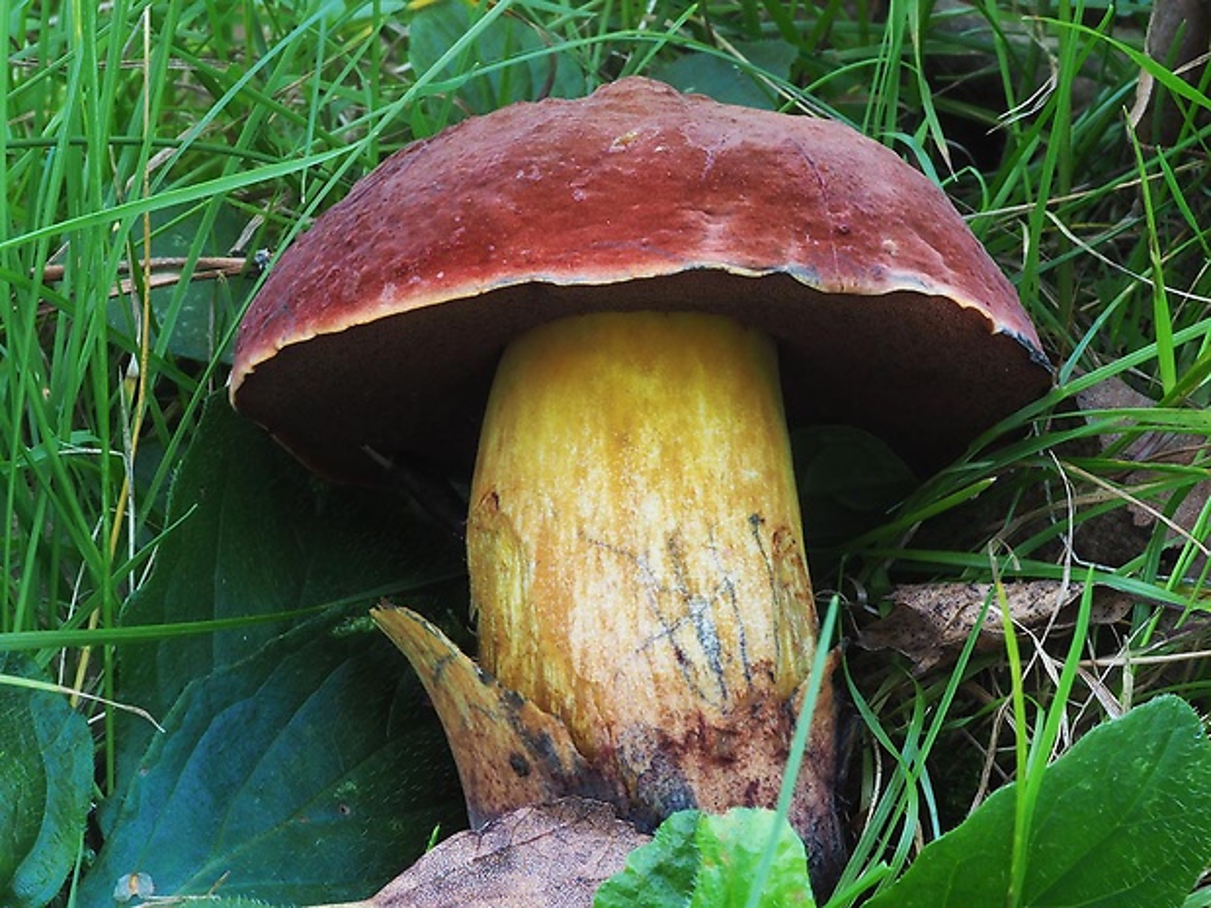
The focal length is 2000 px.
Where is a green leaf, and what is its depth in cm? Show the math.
Location: (278, 686)
Edges: (262, 897), (293, 463)
Apparent span = √((293 − 262)² + (897 − 463)²) = 435 px
Actual span ≈ 6.2 cm
Distance from the camera = focal length × actual span / apparent span = 2000 × 6.2 / 435 = 28.5 cm
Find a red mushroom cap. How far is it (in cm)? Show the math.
Location: (629, 243)
Edges: (254, 301), (993, 266)
Apparent span = √((993 − 254)² + (301 − 266)²) = 740 px
Actual span ≈ 9.6 cm
Distance from the camera = focal length × actual span / apparent span = 2000 × 9.6 / 740 = 25.9 cm
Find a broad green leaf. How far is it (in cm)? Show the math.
Location: (264, 563)
Edges: (120, 649), (397, 496)
Apparent span = √((397 − 120)² + (649 − 496)²) = 316 px
Actual span ≈ 4.8 cm
Distance from the camera = focal length × actual span / apparent span = 2000 × 4.8 / 316 = 30.4 cm
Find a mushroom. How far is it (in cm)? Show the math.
Location: (629, 418)
Edges: (606, 799), (659, 84)
Apparent span = √((659 − 606)² + (799 − 84)²) = 717 px
Actual span ≈ 9.6 cm
Distance from the camera = focal length × actual span / apparent span = 2000 × 9.6 / 717 = 26.8 cm
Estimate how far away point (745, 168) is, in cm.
25.1
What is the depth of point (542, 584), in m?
0.270
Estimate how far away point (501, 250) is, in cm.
24.4
